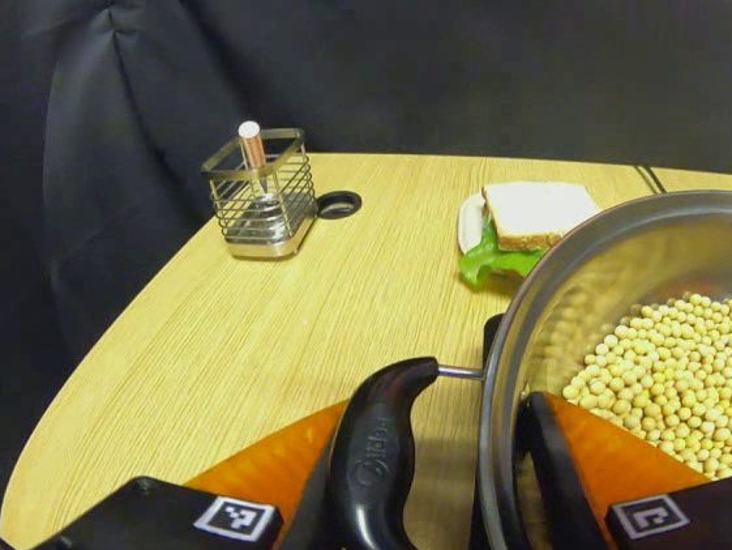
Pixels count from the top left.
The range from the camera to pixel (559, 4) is 0.358 m.
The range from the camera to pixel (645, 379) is 0.154 m.
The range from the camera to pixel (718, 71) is 0.321 m.
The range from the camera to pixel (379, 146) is 0.635 m.
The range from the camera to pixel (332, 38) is 0.505 m.
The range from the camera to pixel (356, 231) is 0.494 m.
